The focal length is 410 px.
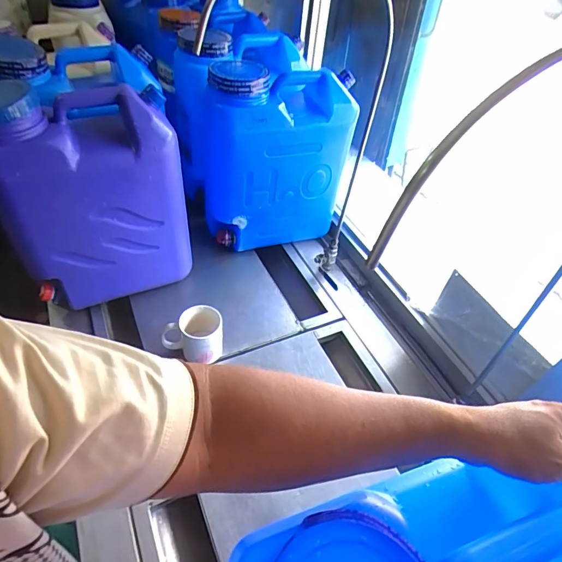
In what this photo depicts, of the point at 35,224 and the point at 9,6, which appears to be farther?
the point at 9,6

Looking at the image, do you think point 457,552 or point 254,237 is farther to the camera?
point 254,237

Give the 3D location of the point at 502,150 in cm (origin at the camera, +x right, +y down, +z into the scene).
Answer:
(89.6, -52.7, 165.8)

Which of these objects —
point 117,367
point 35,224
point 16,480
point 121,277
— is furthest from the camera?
point 121,277

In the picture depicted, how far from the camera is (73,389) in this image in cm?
21.9

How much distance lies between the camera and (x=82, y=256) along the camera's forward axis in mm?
791

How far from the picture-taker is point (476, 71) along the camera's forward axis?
4.418ft

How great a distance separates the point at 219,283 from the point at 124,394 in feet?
2.55

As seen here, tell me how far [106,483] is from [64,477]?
2.4 centimetres

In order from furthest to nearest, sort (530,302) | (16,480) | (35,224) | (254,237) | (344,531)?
(530,302) > (254,237) > (35,224) > (344,531) > (16,480)

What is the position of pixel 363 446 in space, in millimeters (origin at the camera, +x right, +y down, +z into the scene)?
(65, 131, 323)

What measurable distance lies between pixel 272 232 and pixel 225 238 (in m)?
0.12

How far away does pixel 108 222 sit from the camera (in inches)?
30.26

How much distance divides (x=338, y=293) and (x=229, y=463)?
808mm

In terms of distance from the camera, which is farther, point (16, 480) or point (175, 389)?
point (175, 389)

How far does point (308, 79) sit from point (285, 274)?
18.68 inches

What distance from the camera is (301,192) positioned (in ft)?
3.09

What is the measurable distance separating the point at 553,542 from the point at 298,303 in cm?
84.1

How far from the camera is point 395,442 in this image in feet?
1.07

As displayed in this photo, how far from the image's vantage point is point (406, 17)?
3.704 feet

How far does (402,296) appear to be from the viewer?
0.91 m

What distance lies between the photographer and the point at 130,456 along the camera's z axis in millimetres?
240

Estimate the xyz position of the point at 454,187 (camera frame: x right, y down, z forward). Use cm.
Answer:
(78.4, -42.4, 185.3)
